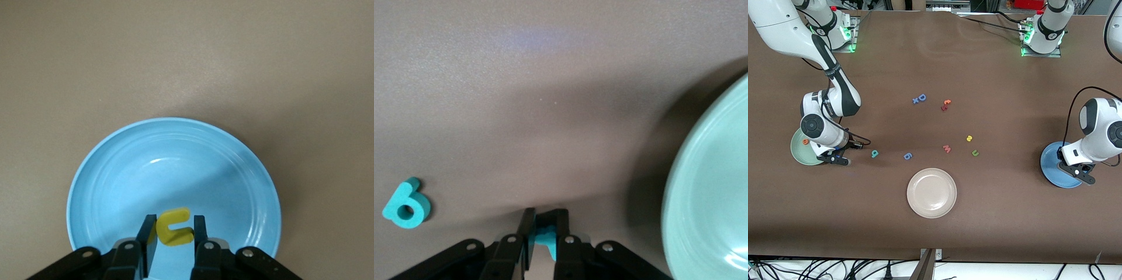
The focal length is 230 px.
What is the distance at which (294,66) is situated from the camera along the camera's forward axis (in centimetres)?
20.4

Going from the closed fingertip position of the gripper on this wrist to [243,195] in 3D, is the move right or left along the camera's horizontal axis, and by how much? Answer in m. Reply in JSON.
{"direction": "right", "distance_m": 0.062}

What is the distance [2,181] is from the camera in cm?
23.3

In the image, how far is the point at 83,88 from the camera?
216 millimetres

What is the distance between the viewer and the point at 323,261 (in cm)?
22.8

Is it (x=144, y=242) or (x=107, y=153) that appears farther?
(x=107, y=153)

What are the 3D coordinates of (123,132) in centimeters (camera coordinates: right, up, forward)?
(-5.7, 0.9, 19.5)

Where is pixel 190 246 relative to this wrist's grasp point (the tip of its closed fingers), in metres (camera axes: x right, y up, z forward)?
(0.012, -0.042, 0.062)

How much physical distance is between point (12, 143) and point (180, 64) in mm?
187

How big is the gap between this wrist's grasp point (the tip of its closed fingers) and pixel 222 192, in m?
0.070

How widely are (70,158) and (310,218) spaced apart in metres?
0.246

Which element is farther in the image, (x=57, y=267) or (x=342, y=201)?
(x=342, y=201)

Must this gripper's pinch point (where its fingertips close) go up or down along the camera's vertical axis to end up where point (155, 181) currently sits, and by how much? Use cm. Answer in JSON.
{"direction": "up", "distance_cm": 2.4}

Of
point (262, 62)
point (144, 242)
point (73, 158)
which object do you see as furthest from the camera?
point (73, 158)

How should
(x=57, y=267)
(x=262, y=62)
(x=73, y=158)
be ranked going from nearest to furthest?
1. (x=57, y=267)
2. (x=262, y=62)
3. (x=73, y=158)

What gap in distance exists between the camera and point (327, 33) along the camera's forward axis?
0.652ft

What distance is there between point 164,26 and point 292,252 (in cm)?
25.3

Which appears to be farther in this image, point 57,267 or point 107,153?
point 107,153

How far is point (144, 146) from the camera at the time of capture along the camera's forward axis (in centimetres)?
21.3

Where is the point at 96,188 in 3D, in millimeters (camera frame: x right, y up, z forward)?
(-89, -45, 219)

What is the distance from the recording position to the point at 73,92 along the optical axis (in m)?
0.217

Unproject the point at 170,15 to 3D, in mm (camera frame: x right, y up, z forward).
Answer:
(-16, 114, 203)

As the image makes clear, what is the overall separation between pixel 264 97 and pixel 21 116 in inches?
9.34

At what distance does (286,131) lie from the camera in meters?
0.212

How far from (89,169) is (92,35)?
0.125 meters

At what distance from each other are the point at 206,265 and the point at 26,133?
22.2 centimetres

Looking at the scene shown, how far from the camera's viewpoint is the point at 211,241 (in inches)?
4.69
